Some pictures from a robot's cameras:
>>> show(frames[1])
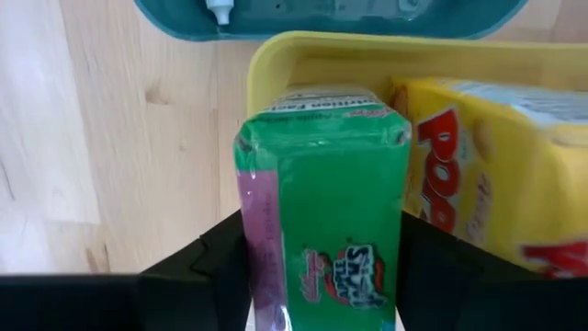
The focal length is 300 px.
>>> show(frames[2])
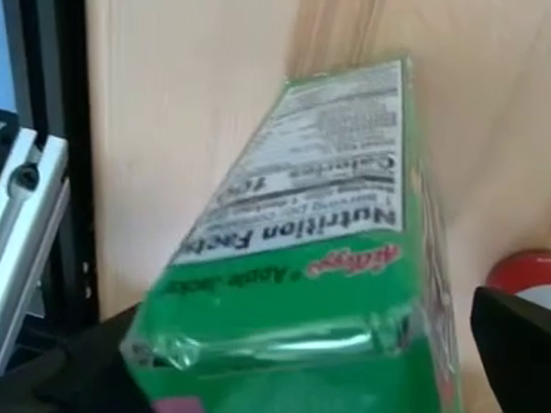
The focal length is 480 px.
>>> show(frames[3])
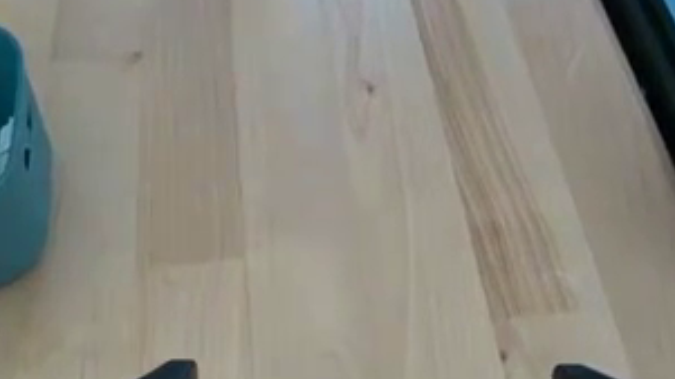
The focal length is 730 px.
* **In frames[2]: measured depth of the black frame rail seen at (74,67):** 7 inches
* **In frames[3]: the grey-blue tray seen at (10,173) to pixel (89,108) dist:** 4 inches
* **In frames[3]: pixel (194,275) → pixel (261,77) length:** 4 inches
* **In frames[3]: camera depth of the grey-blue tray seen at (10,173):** 10 inches
